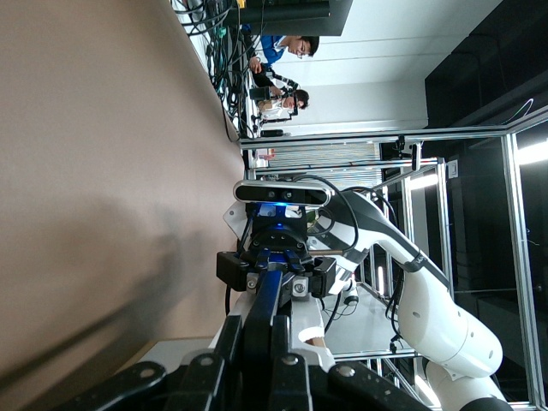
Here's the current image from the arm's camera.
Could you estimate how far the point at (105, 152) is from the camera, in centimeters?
33.1
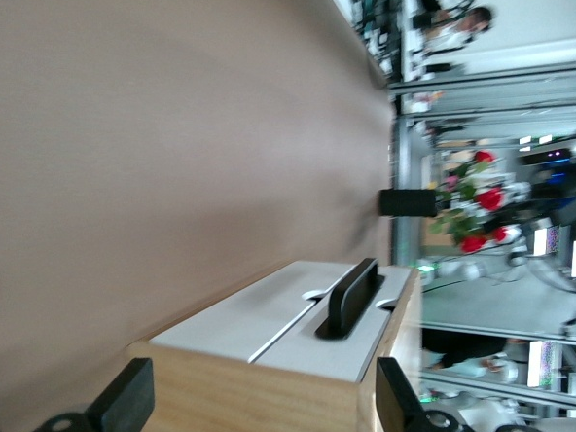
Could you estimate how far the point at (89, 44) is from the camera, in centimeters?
27.6
